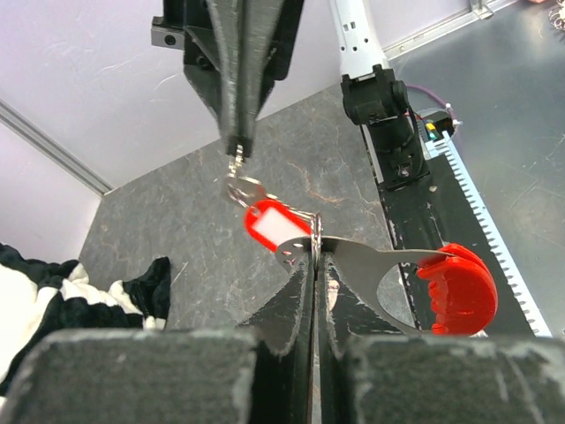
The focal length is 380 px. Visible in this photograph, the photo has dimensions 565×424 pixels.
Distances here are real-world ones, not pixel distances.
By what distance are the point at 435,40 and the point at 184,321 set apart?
2.353 feet

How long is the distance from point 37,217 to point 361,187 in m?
0.741

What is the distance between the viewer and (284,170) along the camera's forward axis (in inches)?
29.04

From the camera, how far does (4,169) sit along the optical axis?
885mm

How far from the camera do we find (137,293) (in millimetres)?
659

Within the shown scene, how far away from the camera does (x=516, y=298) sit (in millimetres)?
394

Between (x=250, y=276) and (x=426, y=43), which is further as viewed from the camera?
(x=426, y=43)

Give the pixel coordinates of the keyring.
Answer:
[383,266]

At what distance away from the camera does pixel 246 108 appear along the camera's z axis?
0.550ft

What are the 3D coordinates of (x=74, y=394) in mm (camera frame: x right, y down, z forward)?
(-17, 15, 32)

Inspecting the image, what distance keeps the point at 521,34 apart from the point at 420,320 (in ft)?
1.808

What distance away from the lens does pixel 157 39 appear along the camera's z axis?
0.714ft

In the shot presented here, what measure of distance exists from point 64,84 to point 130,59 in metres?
0.165

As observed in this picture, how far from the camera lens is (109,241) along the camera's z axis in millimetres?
901

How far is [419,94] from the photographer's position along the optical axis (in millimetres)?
674

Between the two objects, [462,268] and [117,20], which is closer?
[462,268]

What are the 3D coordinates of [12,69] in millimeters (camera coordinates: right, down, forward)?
(-565, -301, 861)

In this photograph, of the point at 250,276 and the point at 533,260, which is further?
the point at 250,276

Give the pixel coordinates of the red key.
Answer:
(274, 225)
